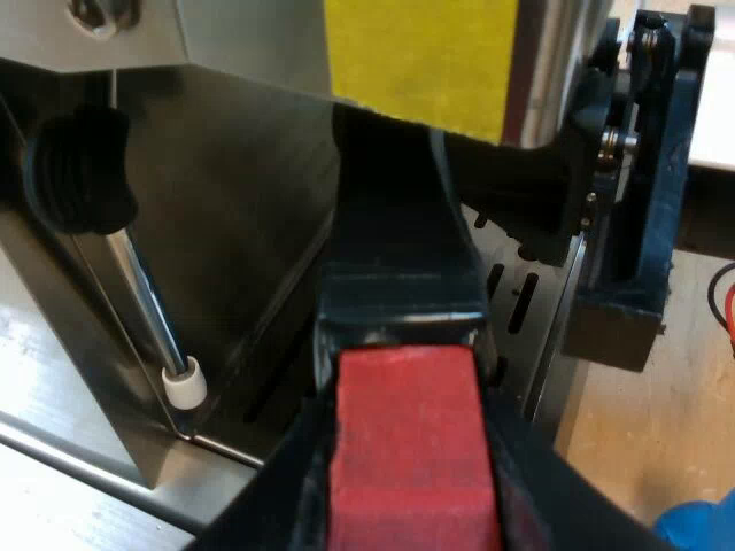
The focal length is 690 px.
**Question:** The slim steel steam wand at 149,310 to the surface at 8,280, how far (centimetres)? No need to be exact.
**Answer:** 4

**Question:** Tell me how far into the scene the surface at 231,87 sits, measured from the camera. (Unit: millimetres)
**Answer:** 219

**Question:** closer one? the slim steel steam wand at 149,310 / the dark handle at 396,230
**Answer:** dark handle

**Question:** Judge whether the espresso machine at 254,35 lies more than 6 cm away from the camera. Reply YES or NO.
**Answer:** YES

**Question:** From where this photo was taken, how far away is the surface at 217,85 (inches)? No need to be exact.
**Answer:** 8

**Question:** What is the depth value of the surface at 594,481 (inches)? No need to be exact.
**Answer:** 12

